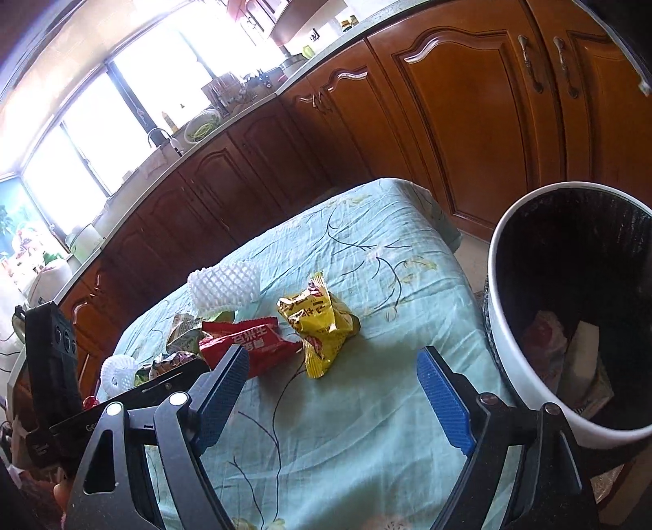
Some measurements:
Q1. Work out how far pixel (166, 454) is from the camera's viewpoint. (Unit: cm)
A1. 4.4 centimeters

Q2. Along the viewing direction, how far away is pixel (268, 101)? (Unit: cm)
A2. 110.4 centimeters

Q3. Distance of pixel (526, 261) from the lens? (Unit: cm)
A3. 15.9 centimeters

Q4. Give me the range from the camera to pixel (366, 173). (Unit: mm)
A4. 1046 millimeters

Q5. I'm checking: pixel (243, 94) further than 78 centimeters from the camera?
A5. yes

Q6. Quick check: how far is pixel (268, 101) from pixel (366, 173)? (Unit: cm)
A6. 72.4 centimeters

